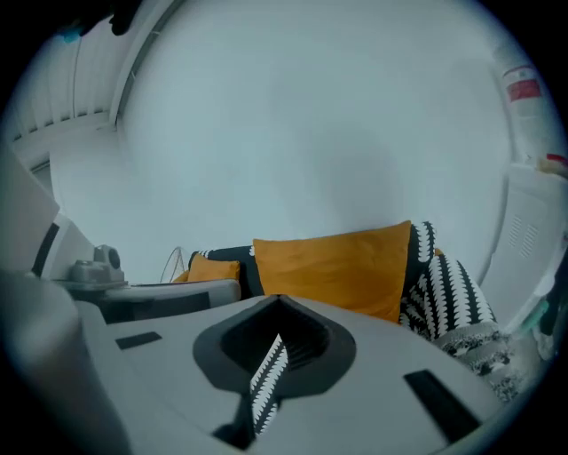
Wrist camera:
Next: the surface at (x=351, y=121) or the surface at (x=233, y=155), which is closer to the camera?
surface at (x=351, y=121)
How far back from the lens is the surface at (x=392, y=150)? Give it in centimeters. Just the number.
31.6
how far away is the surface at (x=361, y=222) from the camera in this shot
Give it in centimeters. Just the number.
44.9
